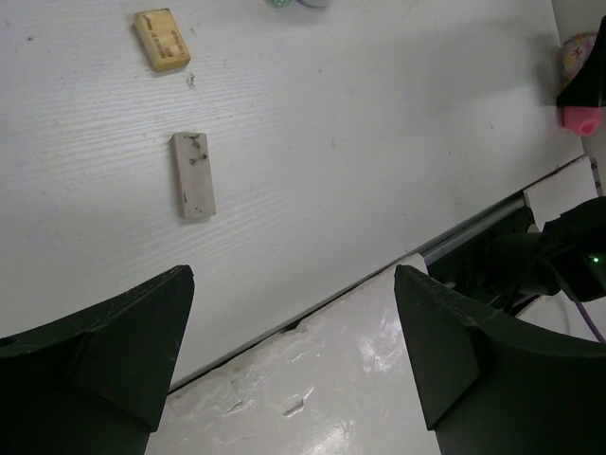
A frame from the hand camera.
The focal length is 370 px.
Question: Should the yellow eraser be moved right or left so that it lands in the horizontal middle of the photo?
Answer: right

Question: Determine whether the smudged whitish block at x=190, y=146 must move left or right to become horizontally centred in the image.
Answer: right

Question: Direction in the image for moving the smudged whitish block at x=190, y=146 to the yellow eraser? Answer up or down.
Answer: up

